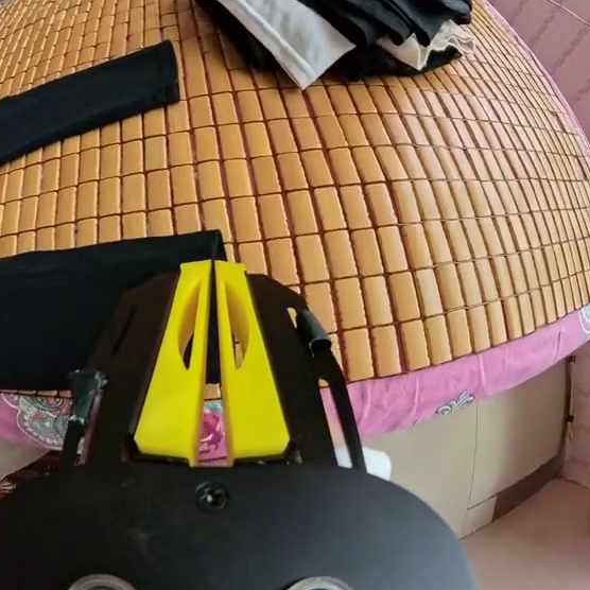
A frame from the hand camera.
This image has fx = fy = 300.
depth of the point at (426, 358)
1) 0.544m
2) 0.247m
2
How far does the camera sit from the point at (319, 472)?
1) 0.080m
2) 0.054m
2
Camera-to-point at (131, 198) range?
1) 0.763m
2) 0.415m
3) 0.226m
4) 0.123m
3
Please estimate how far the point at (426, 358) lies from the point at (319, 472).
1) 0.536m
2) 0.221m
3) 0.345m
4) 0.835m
2
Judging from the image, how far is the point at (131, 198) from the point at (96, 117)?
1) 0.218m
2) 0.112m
2
